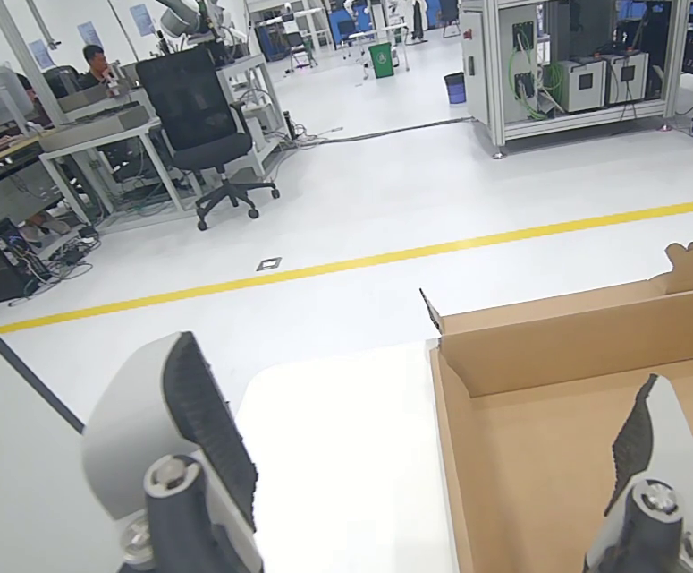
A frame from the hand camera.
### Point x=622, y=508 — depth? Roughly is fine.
0.07 m

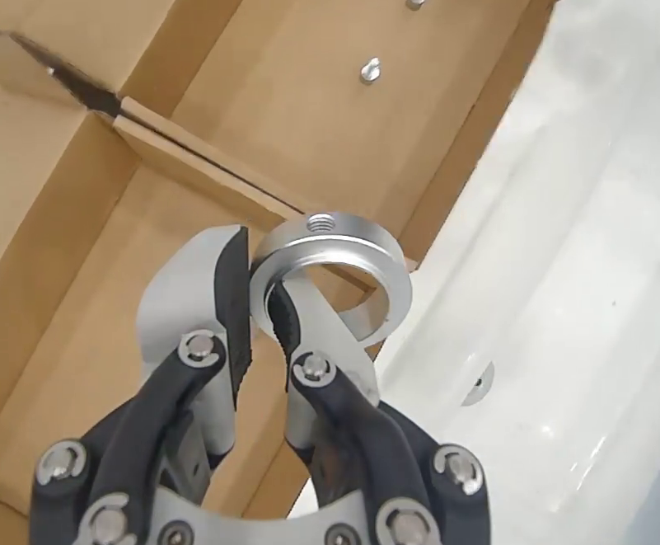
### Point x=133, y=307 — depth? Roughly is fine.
0.28 m

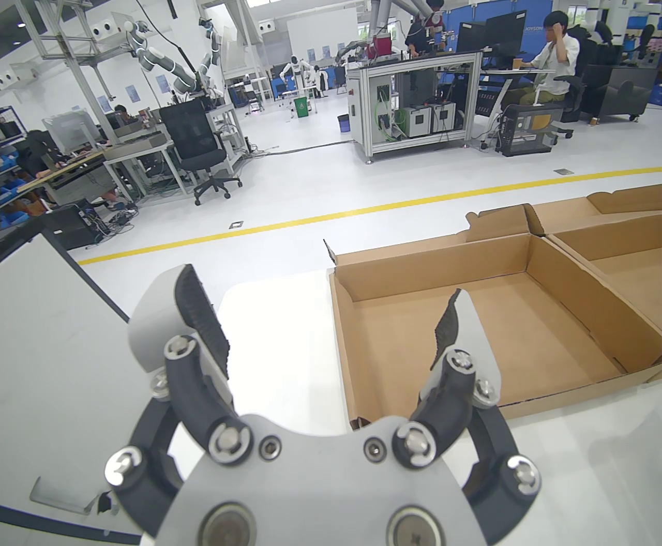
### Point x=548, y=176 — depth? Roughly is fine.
2.00 m

